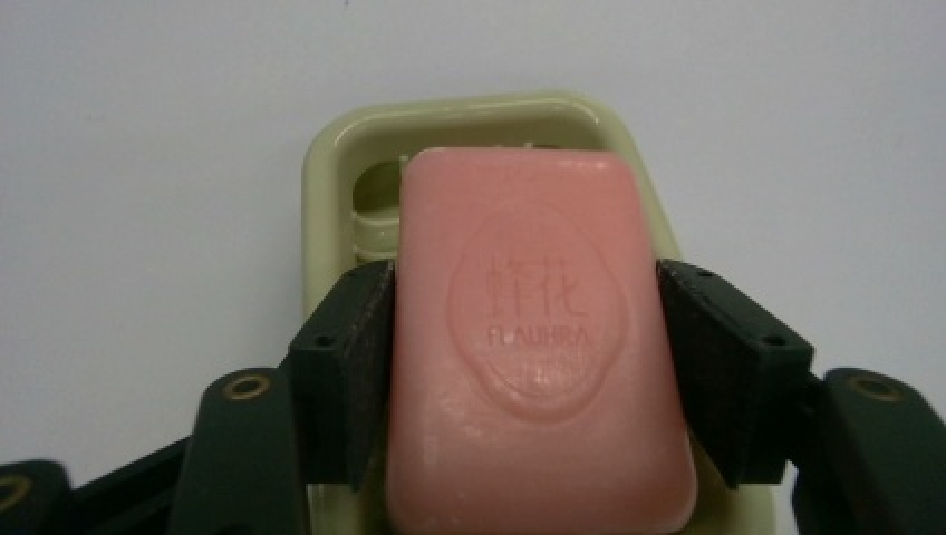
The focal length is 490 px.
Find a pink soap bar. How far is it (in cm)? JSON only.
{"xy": [541, 444], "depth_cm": 7.1}
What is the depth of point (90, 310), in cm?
13.1
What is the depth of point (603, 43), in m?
0.19
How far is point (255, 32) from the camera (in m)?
0.18
